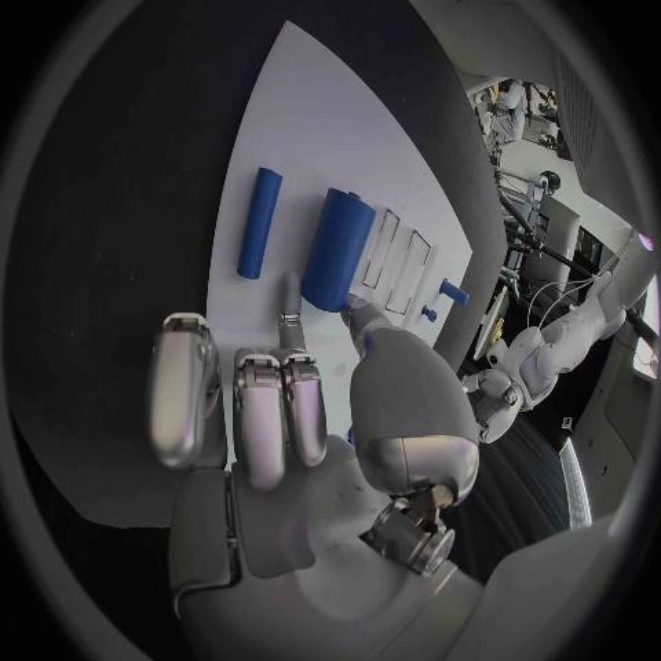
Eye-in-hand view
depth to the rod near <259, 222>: 3.6 inches
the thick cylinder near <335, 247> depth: 4.2 inches
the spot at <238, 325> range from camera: 4.9 inches
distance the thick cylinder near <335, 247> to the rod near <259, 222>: 1.8 inches
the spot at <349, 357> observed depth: 8.0 inches
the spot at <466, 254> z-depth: 10.4 inches
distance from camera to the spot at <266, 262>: 4.6 inches
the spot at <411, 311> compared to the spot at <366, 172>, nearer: the spot at <366, 172>
